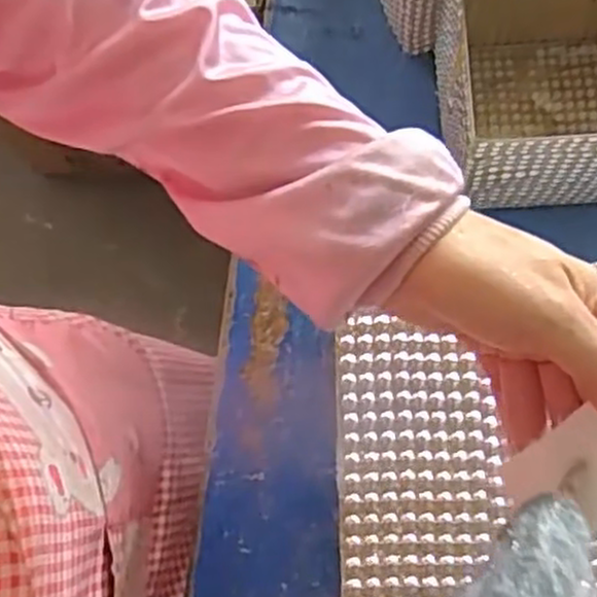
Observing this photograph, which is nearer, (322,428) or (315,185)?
(315,185)

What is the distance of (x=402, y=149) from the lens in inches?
10.89

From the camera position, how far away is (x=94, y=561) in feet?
1.606

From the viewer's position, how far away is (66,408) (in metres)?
0.531

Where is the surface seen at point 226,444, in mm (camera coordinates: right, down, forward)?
(-56, 116, 648)

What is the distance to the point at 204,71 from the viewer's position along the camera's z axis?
285 millimetres

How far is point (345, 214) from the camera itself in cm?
27.3

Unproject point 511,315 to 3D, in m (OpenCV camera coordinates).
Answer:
(0.073, 0.006, 0.269)

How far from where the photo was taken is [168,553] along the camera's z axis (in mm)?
706

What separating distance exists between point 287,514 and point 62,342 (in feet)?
0.710

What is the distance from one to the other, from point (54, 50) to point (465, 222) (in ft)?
0.537

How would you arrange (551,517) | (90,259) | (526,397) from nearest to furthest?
1. (551,517)
2. (526,397)
3. (90,259)

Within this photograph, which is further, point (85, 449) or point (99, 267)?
point (99, 267)

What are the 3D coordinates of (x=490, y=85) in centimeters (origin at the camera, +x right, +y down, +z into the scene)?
(17.4, -19.3, 70.3)

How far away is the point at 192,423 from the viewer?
2.456ft

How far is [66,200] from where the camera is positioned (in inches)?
58.67

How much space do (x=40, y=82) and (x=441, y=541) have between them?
0.257m

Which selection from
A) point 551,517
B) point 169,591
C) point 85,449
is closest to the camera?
point 551,517

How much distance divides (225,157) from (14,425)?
222 millimetres

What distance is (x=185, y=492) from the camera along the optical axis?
72.7 centimetres

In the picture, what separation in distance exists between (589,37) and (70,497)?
0.583 metres

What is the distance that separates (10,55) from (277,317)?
1.268 ft

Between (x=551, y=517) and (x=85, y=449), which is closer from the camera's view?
(x=551, y=517)
